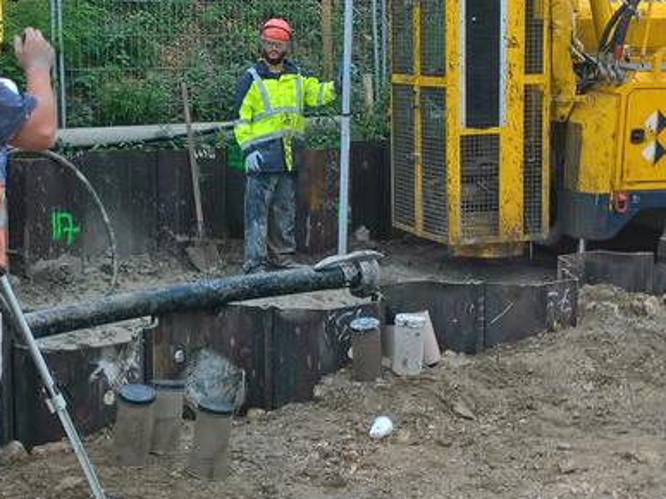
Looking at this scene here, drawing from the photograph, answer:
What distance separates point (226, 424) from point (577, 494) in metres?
1.42

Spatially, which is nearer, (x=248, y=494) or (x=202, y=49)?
(x=248, y=494)

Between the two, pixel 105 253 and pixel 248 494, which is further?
pixel 105 253

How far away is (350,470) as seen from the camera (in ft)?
17.6

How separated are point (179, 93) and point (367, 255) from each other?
15.0ft

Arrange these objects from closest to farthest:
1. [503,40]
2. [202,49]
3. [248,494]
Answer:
[248,494] < [503,40] < [202,49]

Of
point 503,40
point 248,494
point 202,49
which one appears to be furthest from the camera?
point 202,49

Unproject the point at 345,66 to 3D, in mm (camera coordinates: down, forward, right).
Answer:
(-1184, 8113, 77)

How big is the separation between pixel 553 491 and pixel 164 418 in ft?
5.28

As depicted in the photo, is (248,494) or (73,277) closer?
(248,494)

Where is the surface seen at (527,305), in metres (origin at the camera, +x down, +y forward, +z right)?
(0.31, 7.07, 1.07)

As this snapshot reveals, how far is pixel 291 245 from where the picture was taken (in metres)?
9.09

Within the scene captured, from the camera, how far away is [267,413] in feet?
19.8

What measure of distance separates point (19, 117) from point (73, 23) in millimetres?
6985

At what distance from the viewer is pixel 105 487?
15.9 ft

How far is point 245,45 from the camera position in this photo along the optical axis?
11.8 m

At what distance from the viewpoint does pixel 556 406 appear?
625 cm

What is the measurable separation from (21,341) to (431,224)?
4.29m

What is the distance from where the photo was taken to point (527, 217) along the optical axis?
28.2 feet

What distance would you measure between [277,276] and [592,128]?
9.58 feet

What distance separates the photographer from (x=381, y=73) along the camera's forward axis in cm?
1201

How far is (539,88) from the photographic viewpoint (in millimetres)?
8434

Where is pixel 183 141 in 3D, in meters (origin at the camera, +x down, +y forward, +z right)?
(-0.87, 10.11, -1.21)
